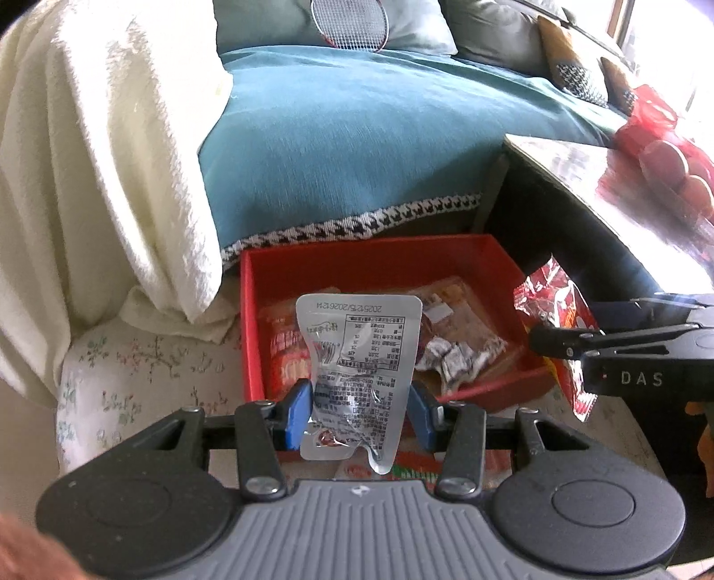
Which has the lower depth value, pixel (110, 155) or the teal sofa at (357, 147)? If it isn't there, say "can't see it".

pixel (110, 155)

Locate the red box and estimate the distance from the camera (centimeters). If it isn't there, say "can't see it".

(357, 256), 33.3 cm

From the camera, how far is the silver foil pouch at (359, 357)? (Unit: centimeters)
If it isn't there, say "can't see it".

14.7

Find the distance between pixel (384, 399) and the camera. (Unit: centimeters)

14.1

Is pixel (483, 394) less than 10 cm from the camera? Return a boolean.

False

